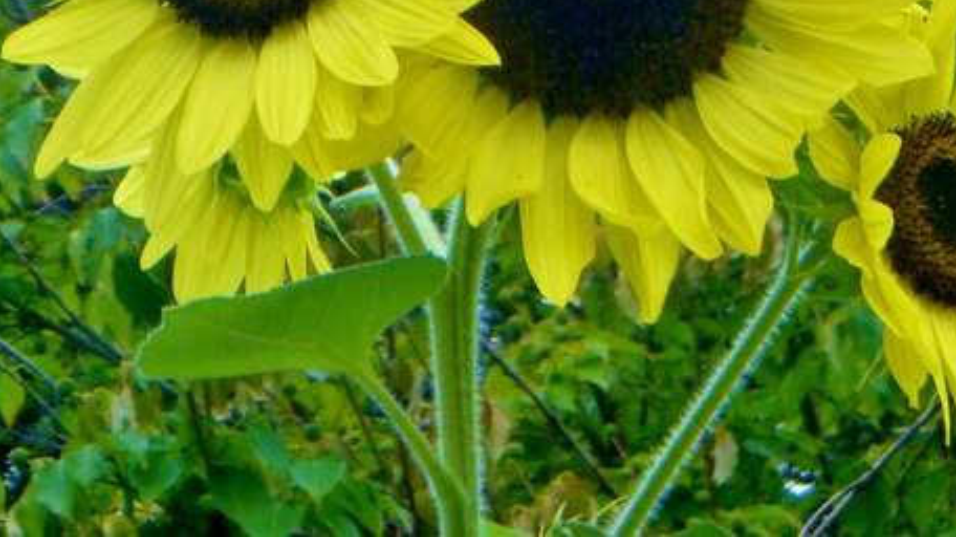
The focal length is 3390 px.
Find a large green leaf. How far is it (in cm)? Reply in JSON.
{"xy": [290, 324], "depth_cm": 81.7}
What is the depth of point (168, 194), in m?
0.809
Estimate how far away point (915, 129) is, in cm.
88.5
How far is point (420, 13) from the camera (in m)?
0.767
